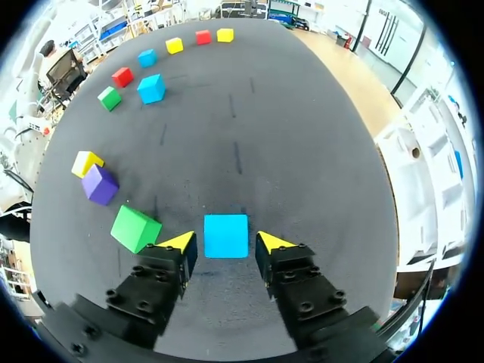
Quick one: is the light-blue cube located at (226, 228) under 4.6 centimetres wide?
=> yep
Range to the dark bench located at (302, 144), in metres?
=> 0.164 metres
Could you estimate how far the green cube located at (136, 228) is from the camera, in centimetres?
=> 10.2 centimetres
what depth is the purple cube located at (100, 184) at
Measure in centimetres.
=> 11.9 centimetres
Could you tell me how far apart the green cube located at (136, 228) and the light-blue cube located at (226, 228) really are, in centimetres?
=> 7.0 centimetres
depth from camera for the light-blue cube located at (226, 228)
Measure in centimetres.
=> 10.4 centimetres
